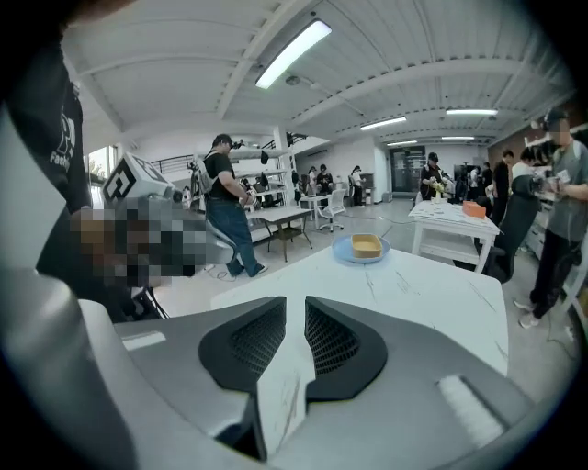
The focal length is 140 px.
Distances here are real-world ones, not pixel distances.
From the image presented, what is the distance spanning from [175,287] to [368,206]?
5875 mm

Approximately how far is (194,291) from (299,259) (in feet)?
4.988

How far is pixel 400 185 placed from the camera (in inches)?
205.75

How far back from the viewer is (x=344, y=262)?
516 mm

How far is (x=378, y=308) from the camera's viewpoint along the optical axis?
0.951 feet

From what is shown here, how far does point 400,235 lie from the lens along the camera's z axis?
7.339 feet

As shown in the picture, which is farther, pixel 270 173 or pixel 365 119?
pixel 365 119

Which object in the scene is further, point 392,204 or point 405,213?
point 392,204

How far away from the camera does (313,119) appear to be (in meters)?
3.164

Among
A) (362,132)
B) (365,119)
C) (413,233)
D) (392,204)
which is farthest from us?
(392,204)

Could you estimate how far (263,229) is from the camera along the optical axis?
3067mm

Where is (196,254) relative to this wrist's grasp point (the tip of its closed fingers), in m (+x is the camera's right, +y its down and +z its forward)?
(-0.104, -0.024, 0.030)

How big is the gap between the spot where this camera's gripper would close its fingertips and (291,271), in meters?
0.420

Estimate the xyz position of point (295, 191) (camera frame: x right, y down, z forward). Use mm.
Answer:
(25, -885, 3201)

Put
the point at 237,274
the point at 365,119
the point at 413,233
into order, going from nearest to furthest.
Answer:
the point at 237,274, the point at 413,233, the point at 365,119

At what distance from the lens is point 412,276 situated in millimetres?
358

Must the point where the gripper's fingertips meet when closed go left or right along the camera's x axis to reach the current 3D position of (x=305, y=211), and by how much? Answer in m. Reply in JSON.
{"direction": "right", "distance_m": 0.170}

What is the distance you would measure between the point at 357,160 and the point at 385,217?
2687 mm

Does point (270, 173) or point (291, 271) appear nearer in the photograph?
point (291, 271)

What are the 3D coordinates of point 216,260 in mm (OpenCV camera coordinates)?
(-91, 37, 147)

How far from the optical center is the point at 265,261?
2.075 metres

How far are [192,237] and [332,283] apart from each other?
0.403m

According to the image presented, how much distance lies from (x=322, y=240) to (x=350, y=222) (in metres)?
1.250

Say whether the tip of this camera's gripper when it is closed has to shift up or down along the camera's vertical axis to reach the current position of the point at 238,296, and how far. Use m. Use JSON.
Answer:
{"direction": "down", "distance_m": 0.162}

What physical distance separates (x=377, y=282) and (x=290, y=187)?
3219 millimetres

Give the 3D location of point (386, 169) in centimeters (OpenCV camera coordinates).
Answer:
(400.4, -259.5, 513.0)

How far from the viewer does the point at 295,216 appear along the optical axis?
1.904 m
